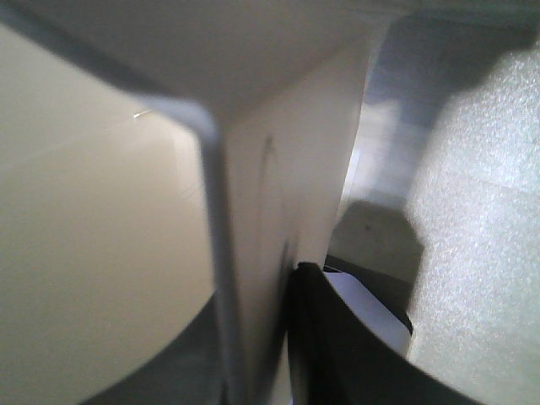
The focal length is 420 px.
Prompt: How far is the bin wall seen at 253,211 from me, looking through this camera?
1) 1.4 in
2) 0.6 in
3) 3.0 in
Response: 3

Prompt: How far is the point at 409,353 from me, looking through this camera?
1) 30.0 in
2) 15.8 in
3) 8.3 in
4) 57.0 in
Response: 1

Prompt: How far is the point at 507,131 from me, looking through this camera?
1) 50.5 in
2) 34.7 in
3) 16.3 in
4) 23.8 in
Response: 4

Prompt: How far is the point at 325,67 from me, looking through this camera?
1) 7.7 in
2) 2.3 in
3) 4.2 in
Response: 3

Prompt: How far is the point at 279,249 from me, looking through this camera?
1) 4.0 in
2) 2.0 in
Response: 1

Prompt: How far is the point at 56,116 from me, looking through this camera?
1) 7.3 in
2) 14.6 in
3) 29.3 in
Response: 2

